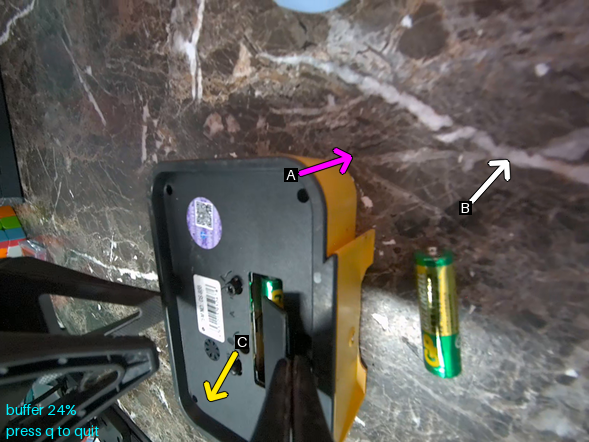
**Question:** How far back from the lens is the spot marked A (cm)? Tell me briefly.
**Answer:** 11.5 centimeters from the camera.

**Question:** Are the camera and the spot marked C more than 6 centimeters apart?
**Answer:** yes

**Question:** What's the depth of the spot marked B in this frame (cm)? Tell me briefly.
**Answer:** About 9.0 centimeters.

